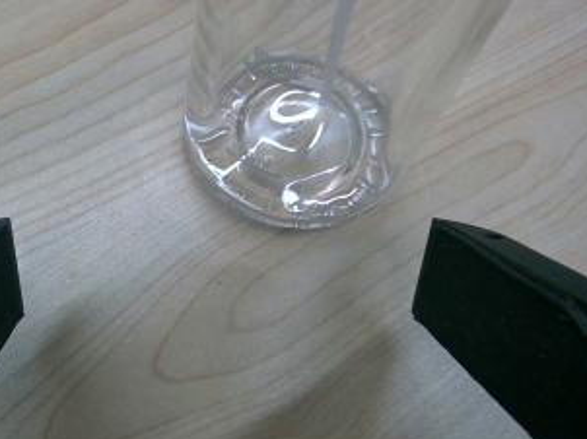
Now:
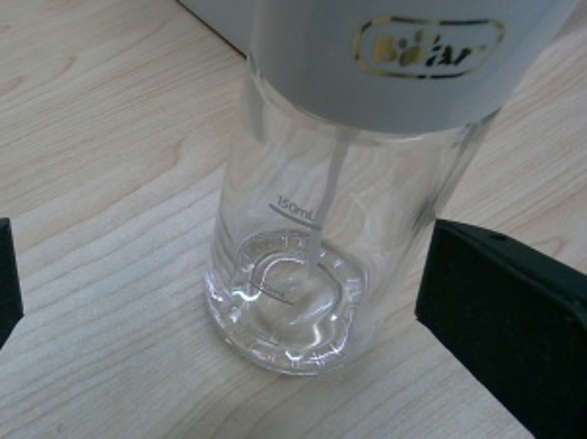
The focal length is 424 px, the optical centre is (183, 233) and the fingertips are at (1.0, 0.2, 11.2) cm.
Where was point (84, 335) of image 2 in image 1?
[30, 186]
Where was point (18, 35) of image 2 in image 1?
out of view
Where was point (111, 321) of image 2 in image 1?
[64, 170]
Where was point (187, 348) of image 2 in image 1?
[161, 201]
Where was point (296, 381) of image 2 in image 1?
[299, 237]
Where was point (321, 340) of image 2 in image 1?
[333, 187]
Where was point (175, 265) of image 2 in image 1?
[146, 102]
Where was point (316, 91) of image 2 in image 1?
out of view
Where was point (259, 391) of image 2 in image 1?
[252, 249]
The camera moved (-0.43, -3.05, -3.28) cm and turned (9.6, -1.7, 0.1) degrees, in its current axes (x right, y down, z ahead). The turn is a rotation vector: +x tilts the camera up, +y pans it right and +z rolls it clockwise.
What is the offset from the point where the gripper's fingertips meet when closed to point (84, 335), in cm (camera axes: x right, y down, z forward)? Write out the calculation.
In image 1: (30, 186)
Lens distortion: small
Corrected for the turn = (30, 186) rotated by (-9.6, 1.7, -0.1) degrees = (45, 258)
Disparity in y = 258 - 335 = -77 px
Pixels from centre = 258 - 233 = 25 px
Depth = (focal length * move down - pixels from centre * move ahead) / disparity = (424 * (-3.05) - 25 * (-3.28)) / (-77) = (-1293.2 - (-82)) / (-77) = -1211.2 / (-77) = 15.7 cm
Right of the camera = (x - centre x) * depth / focal length = (84 - 183) * 15.7 / 424 = -3.7 cm
Down from the camera = (y - centre y) * depth / focal length = (335 - 233) * 15.7 / 424 = 3.8 cm
From the fingertips = (right, down, depth) - fingertips = (-3.7, 3.8, 15.7) - (1.0, 0.2, 11.2) = (-4.7, 3.6, 4.5) cm
Between the fingers? no
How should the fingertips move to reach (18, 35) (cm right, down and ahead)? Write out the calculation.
In image 1: out of view, so can't triangulate
Estimated depth ~ 26.7 cm
Right of the camera ~ -10.5 cm
Down from the camera ~ -12.6 cm
From the fingertips = (right, down, depth) - fingertips = (-10.5, -12.6, 26.7) - (1.0, 0.2, 11.2) = (-11.5, -12.8, 15.5) cm
Between the fingers? no
